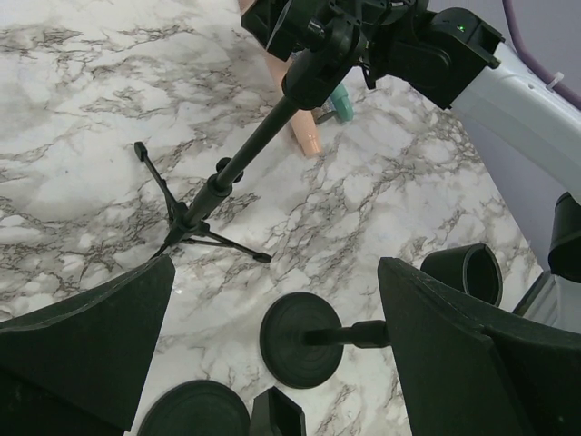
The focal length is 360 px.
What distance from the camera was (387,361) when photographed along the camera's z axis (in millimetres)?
481

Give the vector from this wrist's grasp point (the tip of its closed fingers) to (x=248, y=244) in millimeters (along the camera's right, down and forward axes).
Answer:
(-47, 8, 281)

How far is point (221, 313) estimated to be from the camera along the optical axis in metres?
0.389

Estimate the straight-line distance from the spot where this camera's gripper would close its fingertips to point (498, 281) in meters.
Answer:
0.189

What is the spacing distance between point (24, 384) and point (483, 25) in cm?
40.1

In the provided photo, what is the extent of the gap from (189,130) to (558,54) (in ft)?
2.226

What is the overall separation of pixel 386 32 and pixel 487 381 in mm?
338

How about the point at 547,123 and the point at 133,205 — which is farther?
the point at 133,205

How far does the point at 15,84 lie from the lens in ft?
1.169

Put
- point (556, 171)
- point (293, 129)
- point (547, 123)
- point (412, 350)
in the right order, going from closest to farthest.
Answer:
point (412, 350), point (547, 123), point (556, 171), point (293, 129)

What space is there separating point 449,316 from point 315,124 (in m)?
0.494

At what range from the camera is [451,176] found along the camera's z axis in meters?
0.693

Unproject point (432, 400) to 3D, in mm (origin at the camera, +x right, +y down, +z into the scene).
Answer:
(37, 47, 94)

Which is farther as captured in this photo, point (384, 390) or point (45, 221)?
point (384, 390)

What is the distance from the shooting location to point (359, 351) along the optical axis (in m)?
0.463

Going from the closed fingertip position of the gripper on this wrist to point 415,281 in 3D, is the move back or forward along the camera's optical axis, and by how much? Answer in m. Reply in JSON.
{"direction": "back", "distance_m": 0.038}

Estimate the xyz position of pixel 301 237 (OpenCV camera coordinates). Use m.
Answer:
(0.012, 0.020, 0.473)

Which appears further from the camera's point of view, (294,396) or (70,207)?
(294,396)

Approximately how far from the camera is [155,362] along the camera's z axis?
0.342 meters

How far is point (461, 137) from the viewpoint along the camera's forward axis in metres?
0.759

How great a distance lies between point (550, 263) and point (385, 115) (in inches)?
14.81

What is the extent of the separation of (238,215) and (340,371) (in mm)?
232

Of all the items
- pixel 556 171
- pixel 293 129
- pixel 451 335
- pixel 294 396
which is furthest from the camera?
pixel 293 129

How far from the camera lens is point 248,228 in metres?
0.437

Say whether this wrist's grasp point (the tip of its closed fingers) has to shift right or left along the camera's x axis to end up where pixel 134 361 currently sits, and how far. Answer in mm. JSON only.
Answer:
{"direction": "left", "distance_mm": 44}

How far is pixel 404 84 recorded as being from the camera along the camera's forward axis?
27.98 inches

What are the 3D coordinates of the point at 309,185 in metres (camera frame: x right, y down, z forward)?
(0.023, -0.052, 0.506)
